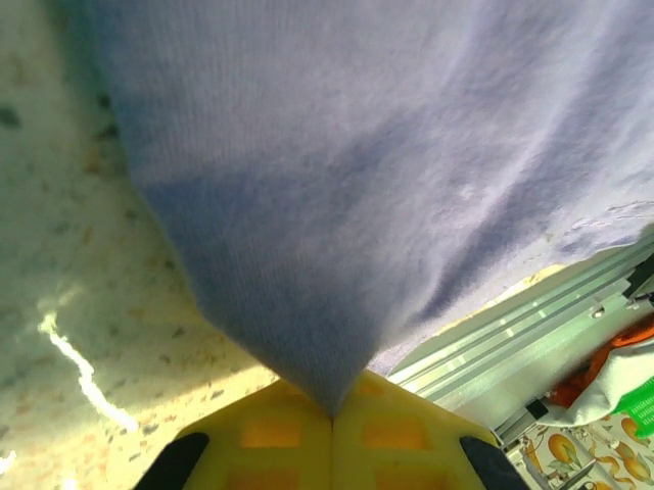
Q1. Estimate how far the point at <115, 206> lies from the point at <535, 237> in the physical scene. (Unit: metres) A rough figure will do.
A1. I get 0.11 metres.

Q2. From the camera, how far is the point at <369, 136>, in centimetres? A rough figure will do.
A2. 6 centimetres or so.

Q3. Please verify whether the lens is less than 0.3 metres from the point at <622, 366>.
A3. no

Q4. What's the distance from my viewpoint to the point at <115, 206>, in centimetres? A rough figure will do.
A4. Roughly 5 centimetres from the viewpoint.

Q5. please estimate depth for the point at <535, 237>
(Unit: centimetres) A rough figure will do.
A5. Roughly 11 centimetres.

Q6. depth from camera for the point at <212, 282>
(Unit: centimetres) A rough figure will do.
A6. I'd say 6 centimetres.

